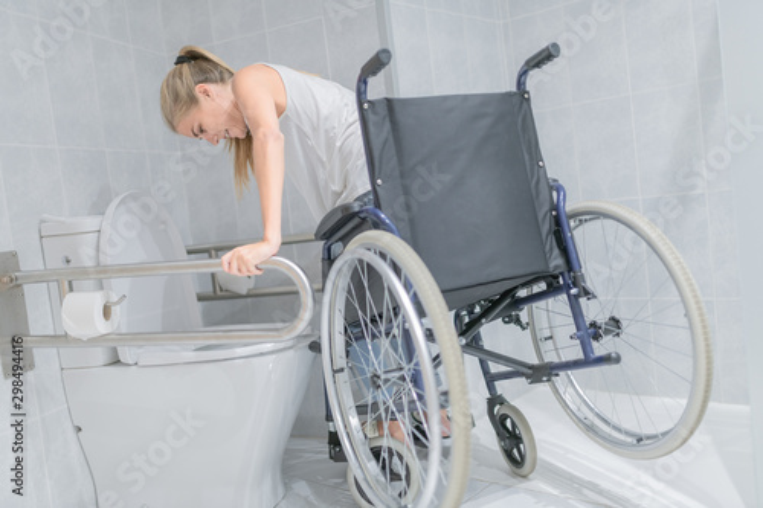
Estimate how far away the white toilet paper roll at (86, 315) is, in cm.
149.3
